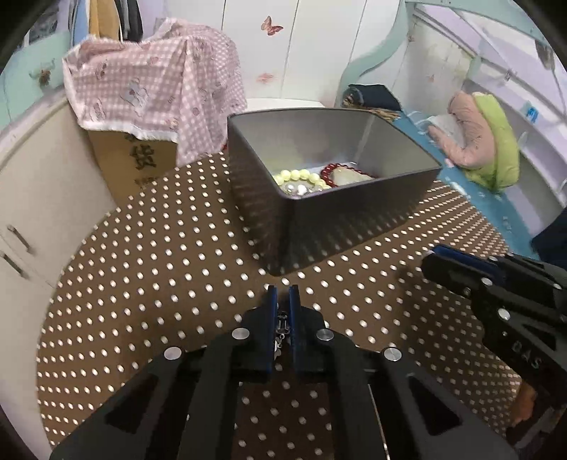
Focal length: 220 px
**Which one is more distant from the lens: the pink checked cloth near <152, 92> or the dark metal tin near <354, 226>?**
Farther: the pink checked cloth

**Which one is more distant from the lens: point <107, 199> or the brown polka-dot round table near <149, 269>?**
Farther: point <107, 199>

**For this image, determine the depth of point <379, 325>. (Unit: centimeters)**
Estimated at 12.7 cm.

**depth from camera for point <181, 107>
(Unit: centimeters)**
46.4 cm.

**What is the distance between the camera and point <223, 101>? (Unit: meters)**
Its depth is about 0.806 m.

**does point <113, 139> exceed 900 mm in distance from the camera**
No

